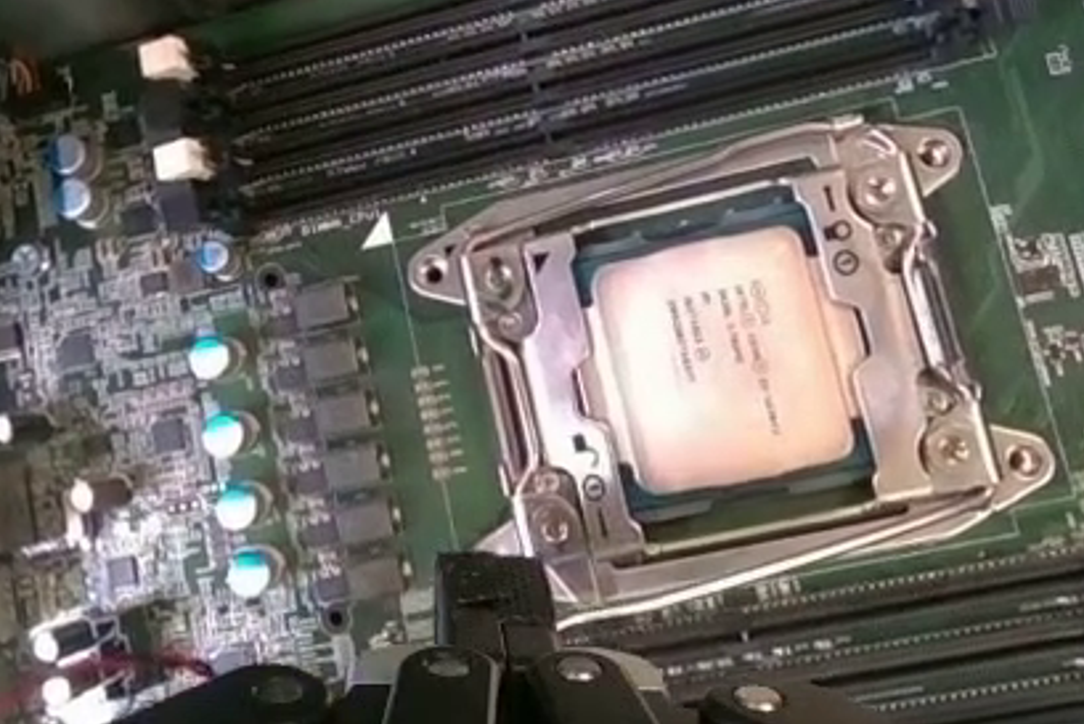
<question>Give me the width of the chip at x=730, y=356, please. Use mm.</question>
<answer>It measures about 45 millimeters.</answer>
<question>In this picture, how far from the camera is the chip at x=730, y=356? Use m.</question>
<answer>Its depth is about 0.183 meters.</answer>
